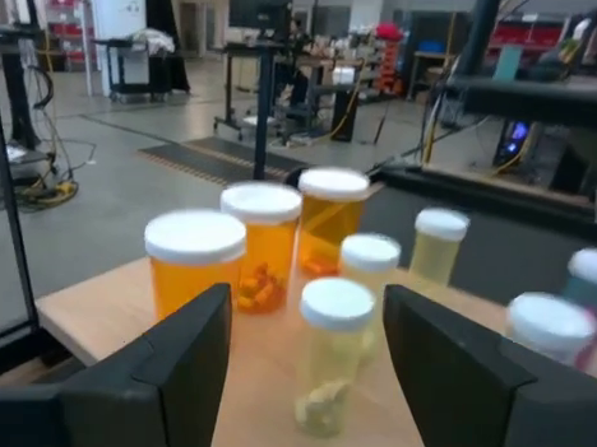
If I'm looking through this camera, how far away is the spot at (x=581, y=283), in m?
0.21 metres

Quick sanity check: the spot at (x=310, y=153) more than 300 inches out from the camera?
No

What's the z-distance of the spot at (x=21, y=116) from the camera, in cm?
258 centimetres

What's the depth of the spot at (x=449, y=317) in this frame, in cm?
8 centimetres

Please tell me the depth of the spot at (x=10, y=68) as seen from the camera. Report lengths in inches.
97 inches

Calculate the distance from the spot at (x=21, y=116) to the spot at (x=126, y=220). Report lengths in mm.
1239 millimetres

